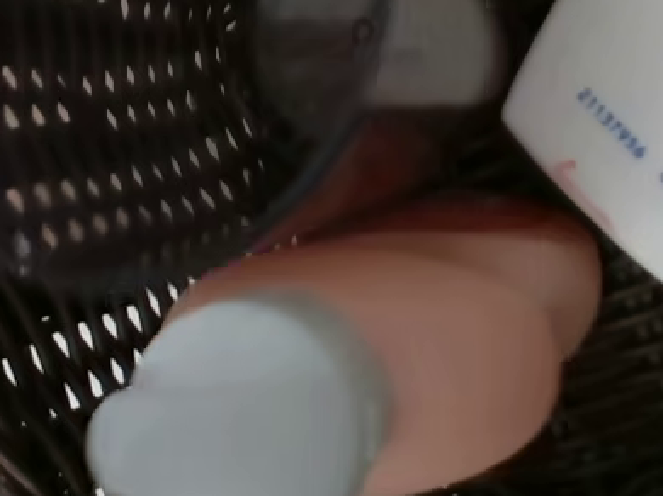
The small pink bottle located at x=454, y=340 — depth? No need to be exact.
13 cm, roughly.
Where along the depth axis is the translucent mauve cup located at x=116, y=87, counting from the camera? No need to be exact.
Roughly 20 cm.
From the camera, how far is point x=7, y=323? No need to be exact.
It's about 17 cm away.
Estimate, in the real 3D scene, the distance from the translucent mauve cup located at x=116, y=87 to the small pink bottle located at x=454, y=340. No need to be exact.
It comes to 10 cm.
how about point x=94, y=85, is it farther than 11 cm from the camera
yes
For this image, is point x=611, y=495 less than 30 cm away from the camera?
yes
